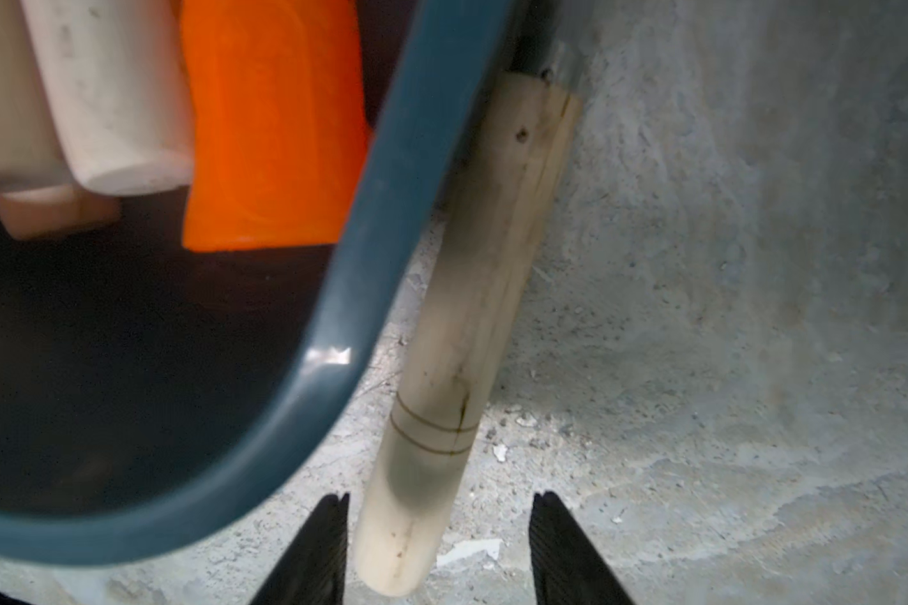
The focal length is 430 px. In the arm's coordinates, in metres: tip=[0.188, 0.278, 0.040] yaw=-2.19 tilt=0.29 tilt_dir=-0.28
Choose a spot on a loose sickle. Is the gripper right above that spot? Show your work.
Loose sickle: pixel (470, 304)
Where the gripper would land: (438, 481)
Offset right in the image ≈ 0.007 m
Offset up in the image ≈ 0.042 m
Image right, in the arm's axes = (cos(yaw), sin(yaw)) = (cos(-2.19), sin(-2.19)) = (-0.580, -0.814)
Image up, in the arm's axes = (-sin(yaw), cos(yaw)) = (0.814, -0.580)
Move = offset right × image right + offset up × image up = 0.007 × (-0.580, -0.814) + 0.042 × (0.814, -0.580) = (0.030, -0.030) m
New position = tip + move = (0.188, 0.278) + (0.030, -0.030) = (0.218, 0.248) m
Length of the move = √(0.030² + (-0.030)²) = 0.042 m
Lined up (within 0.02 m)? 0.042 ≥ 0.02, so no
